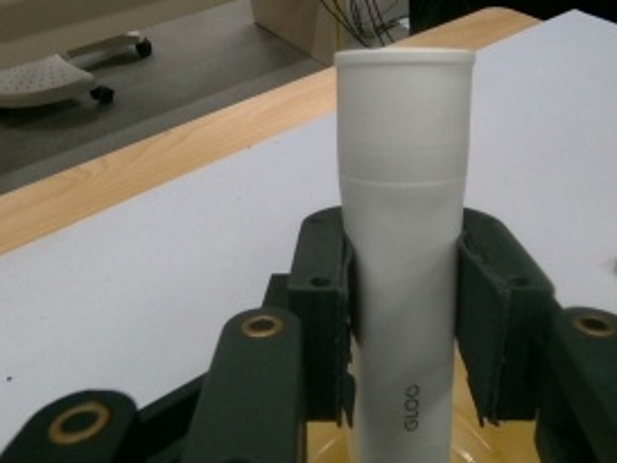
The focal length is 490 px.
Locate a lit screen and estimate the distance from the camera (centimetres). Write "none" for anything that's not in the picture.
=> none
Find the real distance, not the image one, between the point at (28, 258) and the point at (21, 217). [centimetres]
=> 7.6 centimeters
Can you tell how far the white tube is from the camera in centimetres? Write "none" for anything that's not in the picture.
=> 8.6 centimeters
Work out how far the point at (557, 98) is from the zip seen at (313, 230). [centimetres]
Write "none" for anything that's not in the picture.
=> none
